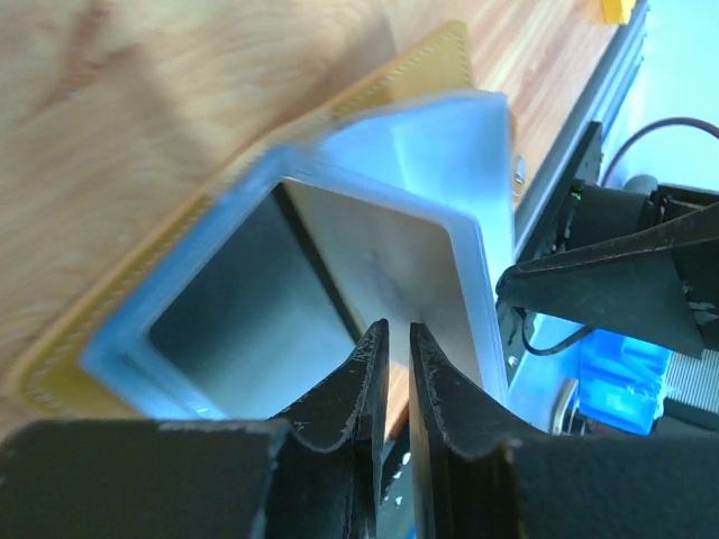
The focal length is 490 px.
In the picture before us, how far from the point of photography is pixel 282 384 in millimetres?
154

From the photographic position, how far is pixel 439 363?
10.5 centimetres

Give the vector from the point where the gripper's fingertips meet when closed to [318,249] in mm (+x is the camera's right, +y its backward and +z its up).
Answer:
(-24, -1, 25)

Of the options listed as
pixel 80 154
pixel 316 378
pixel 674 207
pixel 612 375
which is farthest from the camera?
pixel 612 375

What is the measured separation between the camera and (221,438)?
0.034 metres

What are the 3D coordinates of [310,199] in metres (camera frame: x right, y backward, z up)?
(-0.013, -0.135, 0.019)

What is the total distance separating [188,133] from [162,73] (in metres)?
0.014

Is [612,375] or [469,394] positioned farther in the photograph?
[612,375]

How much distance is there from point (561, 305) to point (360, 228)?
6.6cm

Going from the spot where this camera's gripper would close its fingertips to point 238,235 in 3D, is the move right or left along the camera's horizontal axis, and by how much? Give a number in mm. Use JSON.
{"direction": "left", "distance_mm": 43}

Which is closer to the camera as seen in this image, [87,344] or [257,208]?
[87,344]

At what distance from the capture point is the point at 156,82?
110 millimetres

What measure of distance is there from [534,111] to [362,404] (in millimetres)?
272

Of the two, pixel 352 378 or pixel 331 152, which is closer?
pixel 352 378

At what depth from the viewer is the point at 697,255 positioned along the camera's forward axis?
0.371 ft

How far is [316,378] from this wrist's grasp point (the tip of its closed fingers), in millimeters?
37

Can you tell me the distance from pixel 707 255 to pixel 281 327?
0.382 ft

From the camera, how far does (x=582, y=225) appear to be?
374mm

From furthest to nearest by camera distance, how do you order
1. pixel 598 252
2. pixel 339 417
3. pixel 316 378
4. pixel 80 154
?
pixel 316 378
pixel 598 252
pixel 80 154
pixel 339 417

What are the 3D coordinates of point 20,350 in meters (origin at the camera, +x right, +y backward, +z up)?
(-0.067, -0.102, -0.016)

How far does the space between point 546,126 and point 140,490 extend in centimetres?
35.0

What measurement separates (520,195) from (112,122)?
0.268 meters

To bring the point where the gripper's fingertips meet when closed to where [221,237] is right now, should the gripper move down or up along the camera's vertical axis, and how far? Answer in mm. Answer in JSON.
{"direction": "up", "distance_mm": 27}

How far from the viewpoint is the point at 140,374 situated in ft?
0.377

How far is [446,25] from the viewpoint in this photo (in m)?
0.175

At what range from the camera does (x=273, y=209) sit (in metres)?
0.135

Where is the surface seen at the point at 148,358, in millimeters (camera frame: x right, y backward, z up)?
(-48, -115, -21)
